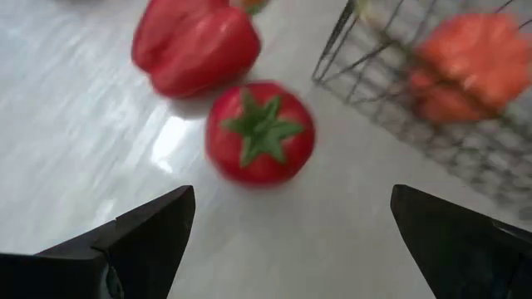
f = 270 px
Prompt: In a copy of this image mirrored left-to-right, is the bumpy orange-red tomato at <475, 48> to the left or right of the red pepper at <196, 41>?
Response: Left

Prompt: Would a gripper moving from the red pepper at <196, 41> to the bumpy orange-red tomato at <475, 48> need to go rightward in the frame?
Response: Yes

